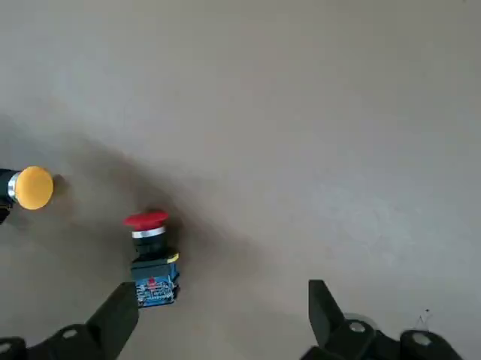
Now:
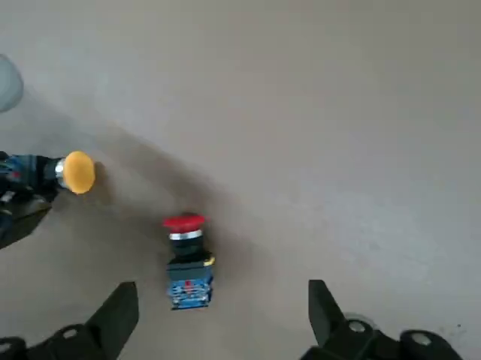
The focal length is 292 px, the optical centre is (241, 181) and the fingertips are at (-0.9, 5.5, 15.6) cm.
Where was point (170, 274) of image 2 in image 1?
[133, 273]
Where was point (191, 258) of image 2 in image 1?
[154, 255]
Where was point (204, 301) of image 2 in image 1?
[169, 298]
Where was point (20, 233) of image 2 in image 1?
out of view
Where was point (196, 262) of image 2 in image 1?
[159, 260]
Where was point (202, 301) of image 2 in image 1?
[167, 298]
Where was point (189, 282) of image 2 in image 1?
[152, 280]
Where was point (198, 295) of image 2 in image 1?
[163, 293]
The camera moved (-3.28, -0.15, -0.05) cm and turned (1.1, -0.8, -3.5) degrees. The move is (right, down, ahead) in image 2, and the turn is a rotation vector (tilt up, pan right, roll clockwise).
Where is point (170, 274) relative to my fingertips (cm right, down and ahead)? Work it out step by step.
Match in image 1: (133, 273)
Lens distortion: small
Without the rotation = (133, 273) rotated by (-1.1, 0.8, 3.5) degrees = (131, 272)
Disparity in x = 131 - 170 = -39 px
Pixels from centre = 131 - 241 = -110 px
Depth = (focal length * move right - pixels from centre * move ahead) / disparity = (292 * (-3.28) - (-110) * (-0.05)) / (-39) = (-957.76 - 5.5) / (-39) = -963.26 / (-39) = 24.7 cm
Right of the camera ≈ -6.1 cm
Down from the camera ≈ 8.0 cm
Offset = (right, down, depth) - fingertips = (-6.1, 8.0, 24.7) - (-0.9, 5.5, 15.6) = (-5.2, 2.5, 9.1) cm
Would closing now pinch that exact spot? no
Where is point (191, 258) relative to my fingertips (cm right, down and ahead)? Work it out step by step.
Match in image 1: (154, 255)
Lens distortion: small
Without the rotation = (154, 255) rotated by (-1.1, 0.8, 3.5) degrees = (153, 255)
Disparity in x = 153 - 191 = -38 px
Pixels from centre = 153 - 241 = -88 px
Depth = (focal length * move right - pixels from centre * move ahead) / disparity = (292 * (-3.28) - (-88) * (-0.05)) / (-38) = (-957.76 - 4.4) / (-38) = -962.16 / (-38) = 25.3 cm
Right of the camera = (x - centre x) * depth / focal length = (191 - 241) * 25.3 / 292 = -4.3 cm
Down from the camera = (y - centre y) * depth / focal length = (258 - 181) * 25.3 / 292 = 6.7 cm
Offset = (right, down, depth) - fingertips = (-4.3, 6.7, 25.3) - (-0.9, 5.5, 15.6) = (-3.4, 1.2, 9.7) cm
Would closing now pinch that exact spot? no
